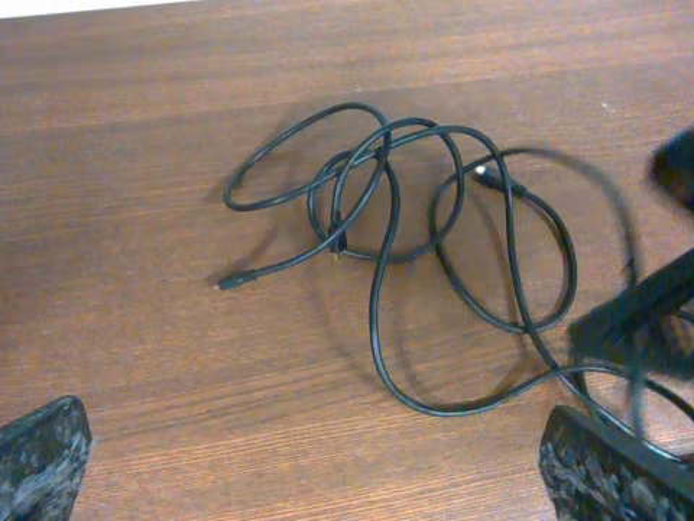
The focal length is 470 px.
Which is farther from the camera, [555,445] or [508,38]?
[508,38]

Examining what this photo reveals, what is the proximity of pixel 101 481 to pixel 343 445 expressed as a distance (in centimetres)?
15.9

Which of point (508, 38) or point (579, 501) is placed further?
point (508, 38)

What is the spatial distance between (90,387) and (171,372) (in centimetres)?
5.6

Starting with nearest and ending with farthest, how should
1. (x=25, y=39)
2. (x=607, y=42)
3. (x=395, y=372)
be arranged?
(x=395, y=372) → (x=25, y=39) → (x=607, y=42)

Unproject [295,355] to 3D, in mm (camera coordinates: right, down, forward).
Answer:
(-38, 69, 340)

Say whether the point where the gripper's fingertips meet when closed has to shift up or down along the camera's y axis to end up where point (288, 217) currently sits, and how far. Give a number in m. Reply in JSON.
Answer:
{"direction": "up", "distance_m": 0.069}

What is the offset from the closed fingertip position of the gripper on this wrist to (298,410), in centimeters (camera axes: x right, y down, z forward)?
(-2.8, 7.0, 22.9)

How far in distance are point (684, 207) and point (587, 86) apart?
0.872 feet

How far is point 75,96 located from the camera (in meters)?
0.418

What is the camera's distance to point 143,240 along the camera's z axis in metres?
0.366

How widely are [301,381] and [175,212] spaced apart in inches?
6.77

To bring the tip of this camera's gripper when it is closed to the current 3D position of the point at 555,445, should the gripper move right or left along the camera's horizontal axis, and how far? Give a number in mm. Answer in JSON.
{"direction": "right", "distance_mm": 47}

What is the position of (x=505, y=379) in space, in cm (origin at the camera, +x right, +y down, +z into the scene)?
(11.4, 8.7, 34.5)

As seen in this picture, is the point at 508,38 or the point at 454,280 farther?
the point at 508,38

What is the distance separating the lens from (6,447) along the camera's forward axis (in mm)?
67

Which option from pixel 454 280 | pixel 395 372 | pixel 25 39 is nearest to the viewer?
pixel 395 372

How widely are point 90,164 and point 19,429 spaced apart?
1.230ft

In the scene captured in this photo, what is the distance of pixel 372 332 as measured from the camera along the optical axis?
1.119 feet

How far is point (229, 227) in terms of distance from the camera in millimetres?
376

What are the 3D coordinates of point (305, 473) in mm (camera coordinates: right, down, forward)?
(-28, 141, 308)

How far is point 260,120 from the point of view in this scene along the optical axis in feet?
1.384

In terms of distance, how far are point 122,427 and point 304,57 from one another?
0.363 meters

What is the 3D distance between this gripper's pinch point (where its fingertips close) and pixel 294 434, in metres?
0.240

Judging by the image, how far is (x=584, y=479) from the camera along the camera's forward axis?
0.279ft

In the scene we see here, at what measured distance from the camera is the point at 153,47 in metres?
0.448

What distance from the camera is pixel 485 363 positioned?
1.143ft
